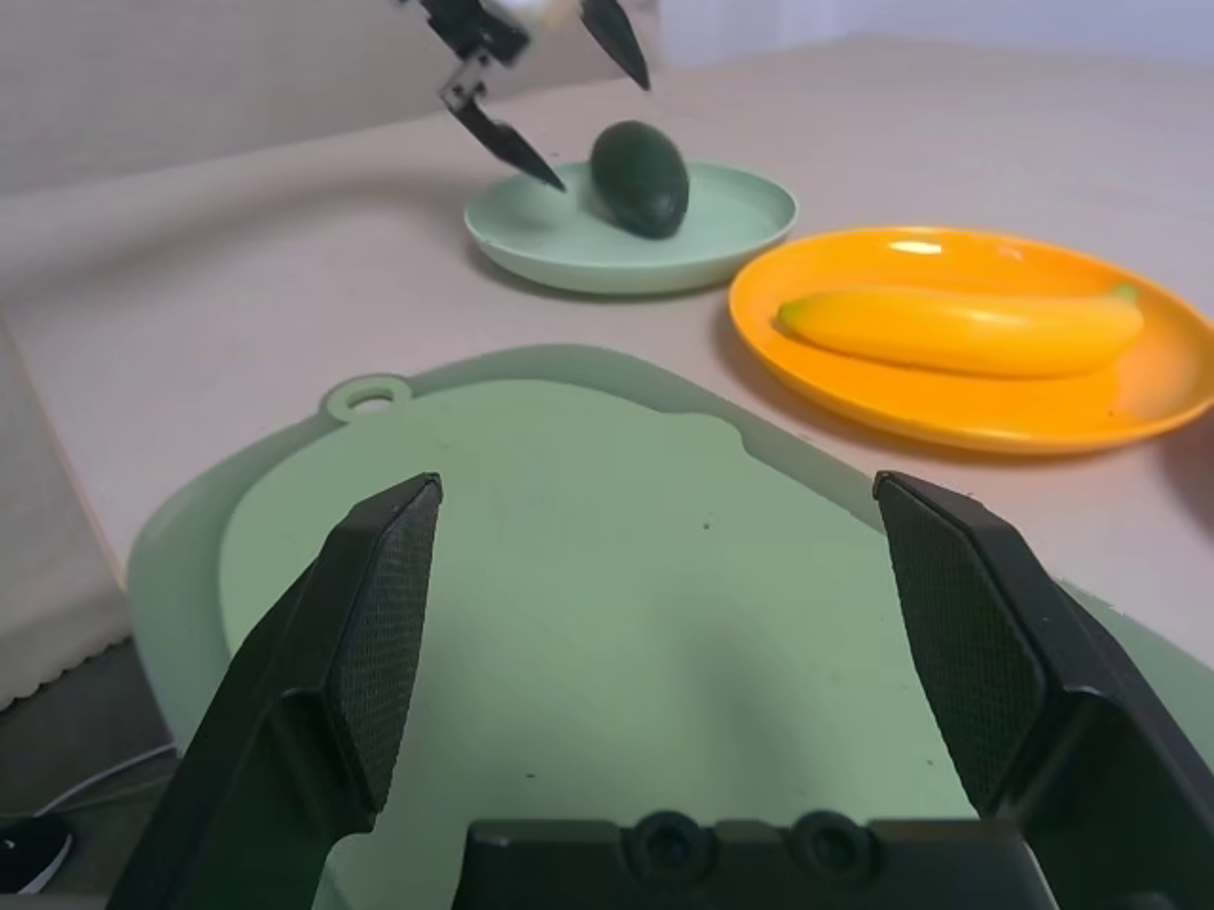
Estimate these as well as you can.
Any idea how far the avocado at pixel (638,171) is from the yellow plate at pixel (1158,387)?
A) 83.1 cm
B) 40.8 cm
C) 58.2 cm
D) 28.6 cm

D

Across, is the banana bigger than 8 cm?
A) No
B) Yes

A

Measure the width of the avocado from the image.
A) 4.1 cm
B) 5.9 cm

B

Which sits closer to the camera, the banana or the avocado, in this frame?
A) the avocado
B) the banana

B

